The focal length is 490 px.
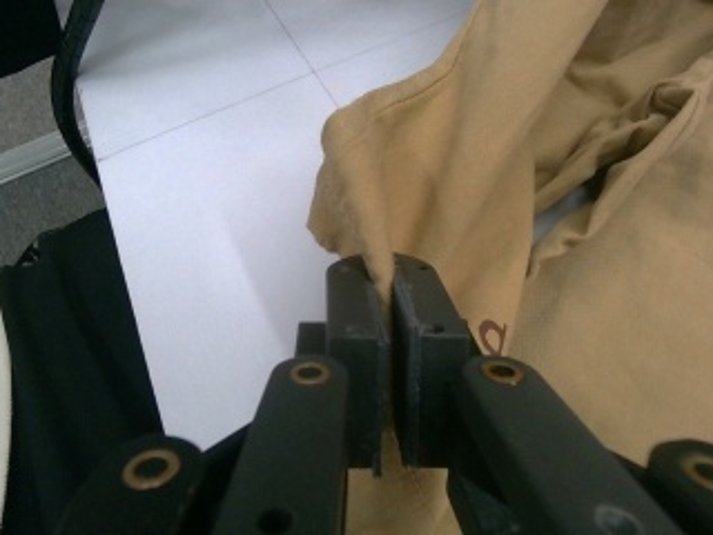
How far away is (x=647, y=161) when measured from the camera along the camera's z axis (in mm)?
179

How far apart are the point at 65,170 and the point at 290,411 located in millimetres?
1197

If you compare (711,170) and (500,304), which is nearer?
(500,304)

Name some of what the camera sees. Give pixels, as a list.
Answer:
- hem (350, 210)

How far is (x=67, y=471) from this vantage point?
226 mm

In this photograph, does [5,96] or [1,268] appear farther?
[5,96]

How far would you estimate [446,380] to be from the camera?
77mm

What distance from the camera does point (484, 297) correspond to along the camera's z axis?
0.502 ft

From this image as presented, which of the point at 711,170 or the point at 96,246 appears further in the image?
the point at 96,246

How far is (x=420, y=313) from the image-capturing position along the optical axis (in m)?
0.083

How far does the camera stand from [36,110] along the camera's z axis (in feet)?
3.712

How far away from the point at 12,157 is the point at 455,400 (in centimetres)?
129.0

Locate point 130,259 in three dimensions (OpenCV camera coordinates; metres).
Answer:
(-0.089, -0.003, 0.186)

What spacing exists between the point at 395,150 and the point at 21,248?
3.524 ft

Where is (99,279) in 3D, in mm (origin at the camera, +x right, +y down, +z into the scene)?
(-153, 7, 280)

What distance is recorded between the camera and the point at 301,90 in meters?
0.222

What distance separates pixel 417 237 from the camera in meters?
0.147

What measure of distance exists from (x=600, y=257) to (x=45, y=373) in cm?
26.6
